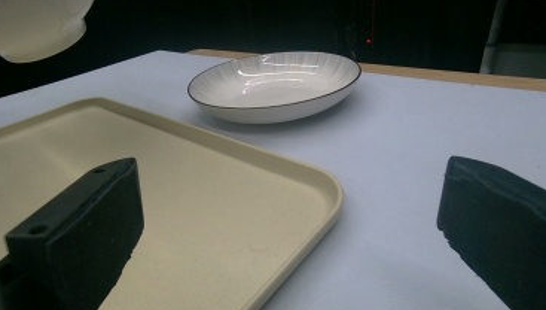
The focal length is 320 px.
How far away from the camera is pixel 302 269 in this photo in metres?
0.163

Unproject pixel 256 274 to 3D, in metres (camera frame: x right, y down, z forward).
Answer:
(-0.008, 0.059, 0.160)

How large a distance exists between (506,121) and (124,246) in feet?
0.991

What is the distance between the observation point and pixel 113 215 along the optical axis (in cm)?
7.0

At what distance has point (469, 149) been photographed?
9.45 inches

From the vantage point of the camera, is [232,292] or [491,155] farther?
[491,155]

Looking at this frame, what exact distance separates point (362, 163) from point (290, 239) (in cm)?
9.1

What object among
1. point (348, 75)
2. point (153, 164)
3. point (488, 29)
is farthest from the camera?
point (488, 29)

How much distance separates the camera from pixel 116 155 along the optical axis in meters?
0.280

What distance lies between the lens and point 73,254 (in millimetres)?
57

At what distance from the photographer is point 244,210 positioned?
20.1 cm

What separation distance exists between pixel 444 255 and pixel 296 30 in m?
1.403

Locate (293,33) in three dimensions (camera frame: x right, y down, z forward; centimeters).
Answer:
(9.2, -54.2, 143.7)

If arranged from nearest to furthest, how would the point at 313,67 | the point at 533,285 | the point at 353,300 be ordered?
the point at 533,285 → the point at 353,300 → the point at 313,67

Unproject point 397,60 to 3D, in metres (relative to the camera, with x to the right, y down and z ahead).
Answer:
(0.530, -0.403, 1.386)

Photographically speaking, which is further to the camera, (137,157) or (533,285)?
(137,157)

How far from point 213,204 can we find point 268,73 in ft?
0.800

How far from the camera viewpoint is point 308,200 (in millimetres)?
204

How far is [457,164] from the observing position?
0.085m

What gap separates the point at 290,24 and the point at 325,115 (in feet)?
4.044

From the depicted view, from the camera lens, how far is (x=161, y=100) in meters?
0.399

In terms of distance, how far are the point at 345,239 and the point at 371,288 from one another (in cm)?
3.2

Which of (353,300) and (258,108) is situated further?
(258,108)
